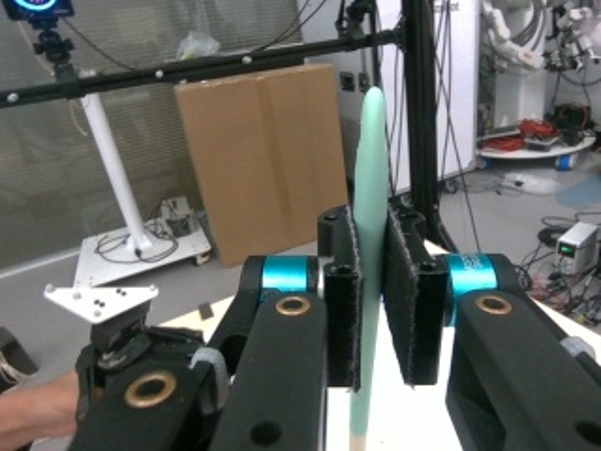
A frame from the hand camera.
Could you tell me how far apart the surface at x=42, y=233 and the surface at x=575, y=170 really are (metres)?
roughly 3.31 m

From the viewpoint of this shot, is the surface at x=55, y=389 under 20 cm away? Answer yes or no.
No.

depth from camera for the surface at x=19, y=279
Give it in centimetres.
Roughly 232 cm from the viewpoint.

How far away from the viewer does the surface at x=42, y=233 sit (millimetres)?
2396 mm or so.

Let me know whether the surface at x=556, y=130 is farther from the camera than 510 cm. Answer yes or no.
No.

